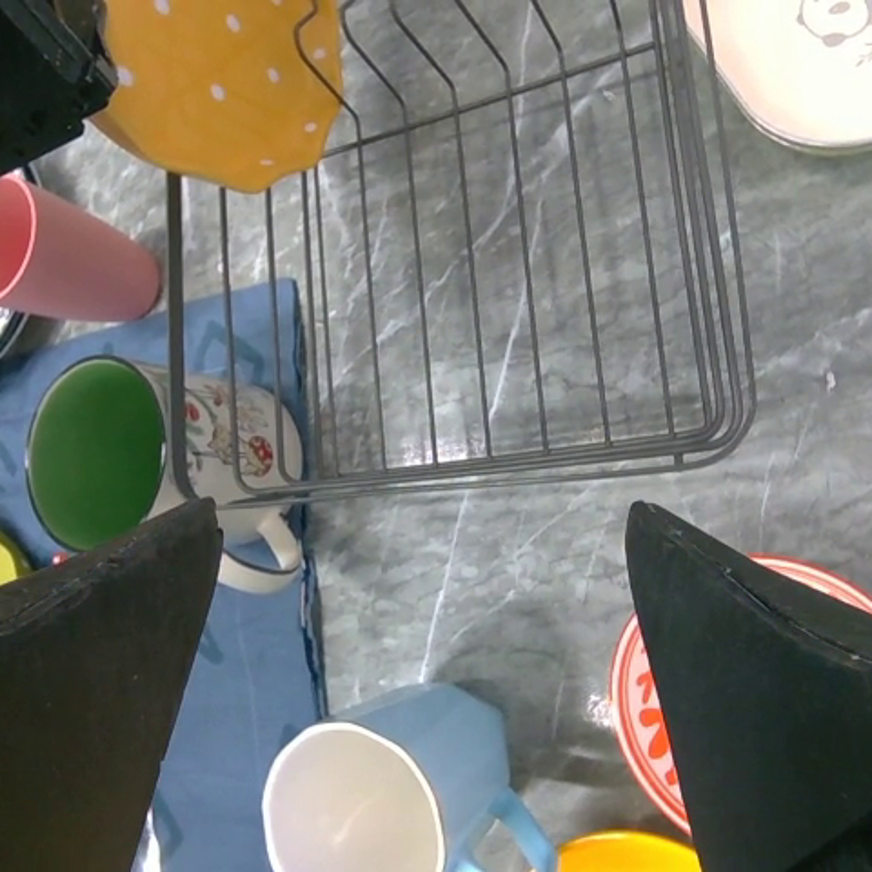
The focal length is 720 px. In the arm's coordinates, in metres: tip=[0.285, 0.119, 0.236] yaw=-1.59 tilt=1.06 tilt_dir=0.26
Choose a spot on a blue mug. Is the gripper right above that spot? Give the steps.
Blue mug: pixel (378, 800)
Spot straight below the gripper: (640, 517)
Gap right in the picture ≈ -0.104 m
Gap up in the picture ≈ -0.126 m
Picture right, in the arm's axes = (cos(yaw), sin(yaw)) = (cos(-1.59), sin(-1.59)) = (-0.019, -1.000)
Picture up, in the arm's axes = (-sin(yaw), cos(yaw)) = (1.000, -0.019)
Move = gap right × picture right + gap up × picture up = -0.104 × (-0.019, -1.000) + (-0.126) × (1.000, -0.019) = (-0.124, 0.106) m
Goal = tip + move = (0.285, 0.119) + (-0.124, 0.106) = (0.161, 0.225) m
Length of the move = √((-0.124)² + 0.106²) = 0.163 m
Lined up (within 0.02 m)? 0.163 ≥ 0.02, so no
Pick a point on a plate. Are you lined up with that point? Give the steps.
Plate: pixel (222, 75)
Spot straight below the gripper: (640, 517)
Gap right in the picture ≈ -0.154 m
Gap up in the picture ≈ 0.199 m
Picture right, in the arm's axes = (cos(yaw), sin(yaw)) = (cos(-1.59), sin(-1.59)) = (-0.019, -1.000)
Picture up, in the arm's axes = (-sin(yaw), cos(yaw)) = (1.000, -0.019)
Move = gap right × picture right + gap up × picture up = -0.154 × (-0.019, -1.000) + 0.199 × (1.000, -0.019) = (0.202, 0.150) m
Goal = tip + move = (0.285, 0.119) + (0.202, 0.150) = (0.487, 0.269) m
Length of the move = √(0.202² + 0.150²) = 0.252 m
Lined up (within 0.02 m)? 0.252 ≥ 0.02, so no
